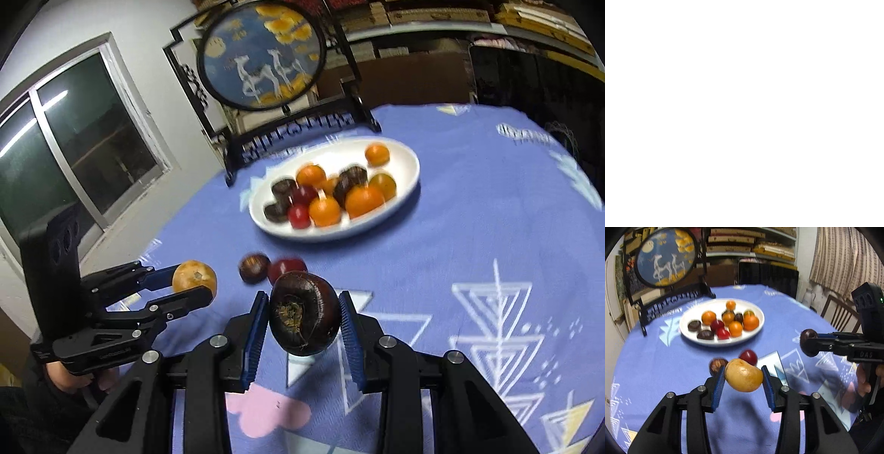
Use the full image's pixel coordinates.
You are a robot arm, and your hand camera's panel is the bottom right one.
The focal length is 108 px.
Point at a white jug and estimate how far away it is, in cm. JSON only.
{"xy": [809, 299], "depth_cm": 119.5}
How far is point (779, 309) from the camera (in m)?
0.434
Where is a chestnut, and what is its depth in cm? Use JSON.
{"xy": [808, 343], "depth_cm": 13.4}
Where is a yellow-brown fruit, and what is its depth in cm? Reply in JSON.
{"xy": [744, 375], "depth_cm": 9.9}
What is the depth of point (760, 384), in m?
0.104
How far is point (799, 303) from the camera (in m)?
0.504
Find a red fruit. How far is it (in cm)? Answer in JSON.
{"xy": [748, 357], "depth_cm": 19.9}
